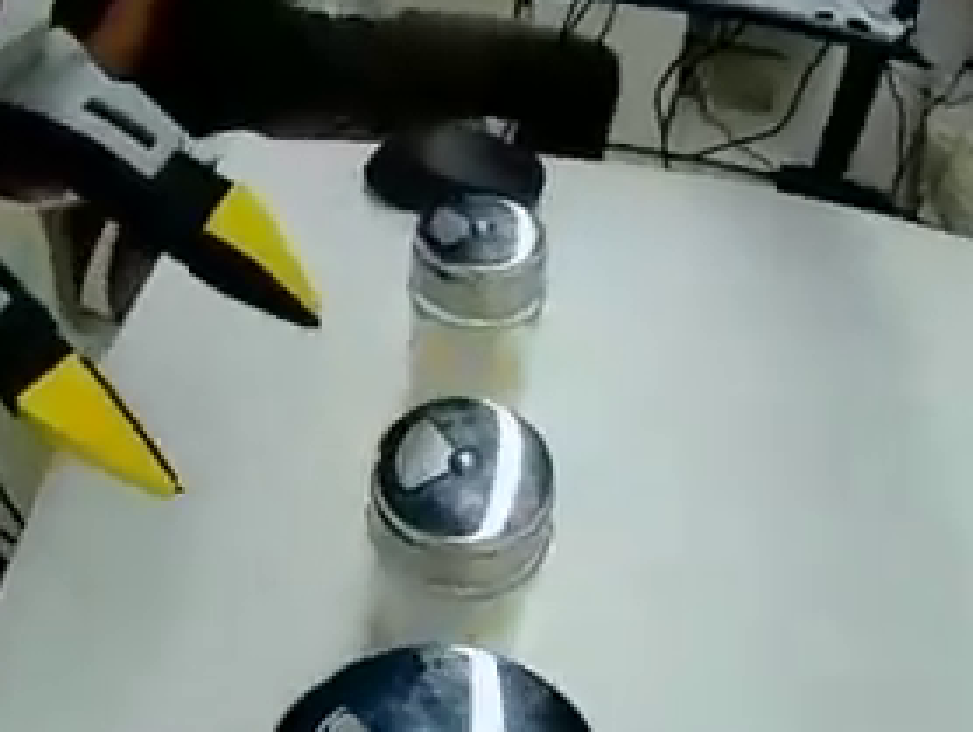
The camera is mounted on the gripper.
the shiny cap @ column 460, row 478_width: 5 centimetres
the shiny cap @ column 460, row 478 camera depth: 18 centimetres
